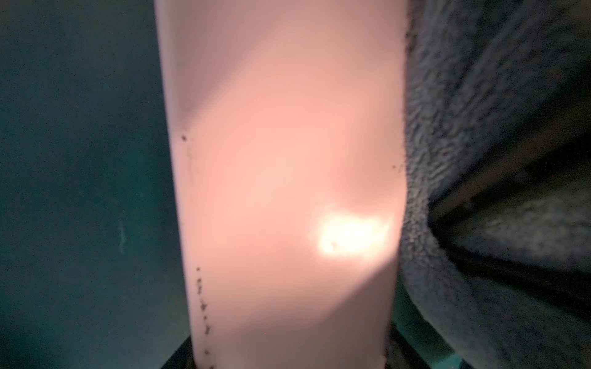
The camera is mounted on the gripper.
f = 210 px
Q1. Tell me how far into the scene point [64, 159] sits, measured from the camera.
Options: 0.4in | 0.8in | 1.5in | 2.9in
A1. 2.9in

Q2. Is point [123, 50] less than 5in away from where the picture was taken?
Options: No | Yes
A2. Yes

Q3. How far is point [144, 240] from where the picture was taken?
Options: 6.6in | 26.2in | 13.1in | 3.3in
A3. 3.3in

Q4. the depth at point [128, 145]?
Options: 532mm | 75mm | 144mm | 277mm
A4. 75mm

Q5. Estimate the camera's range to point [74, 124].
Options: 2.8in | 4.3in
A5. 2.8in

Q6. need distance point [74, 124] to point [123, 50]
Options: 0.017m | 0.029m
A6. 0.029m

